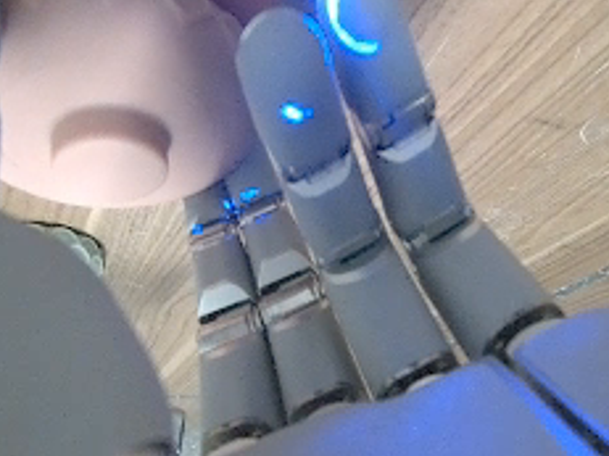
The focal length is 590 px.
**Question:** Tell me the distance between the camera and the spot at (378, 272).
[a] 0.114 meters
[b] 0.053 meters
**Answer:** [a] 0.114 meters

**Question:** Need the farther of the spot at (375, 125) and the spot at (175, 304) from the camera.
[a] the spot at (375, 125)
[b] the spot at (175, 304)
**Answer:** [b] the spot at (175, 304)

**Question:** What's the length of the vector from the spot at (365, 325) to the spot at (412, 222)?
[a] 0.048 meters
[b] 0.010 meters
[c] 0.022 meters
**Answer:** [c] 0.022 meters

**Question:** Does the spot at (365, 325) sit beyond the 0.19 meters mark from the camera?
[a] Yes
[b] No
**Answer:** [b] No

